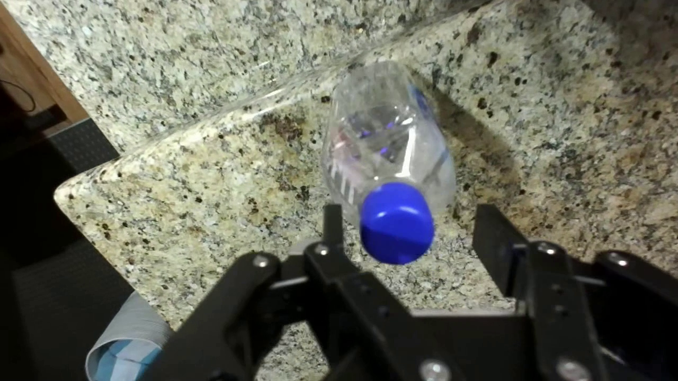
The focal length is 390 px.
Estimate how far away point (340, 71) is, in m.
0.306
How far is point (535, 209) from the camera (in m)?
0.365
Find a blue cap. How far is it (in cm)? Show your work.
Position in the image: (396, 220)
Opposite edges: (397, 182), (397, 263)
Span in the image = 263 - 182 = 81 px
Real span ~ 3.4 cm
Distance = focal length * real span / span in the image = 390 * 3.4 / 81 = 16.4 cm
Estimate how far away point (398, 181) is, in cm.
17.5
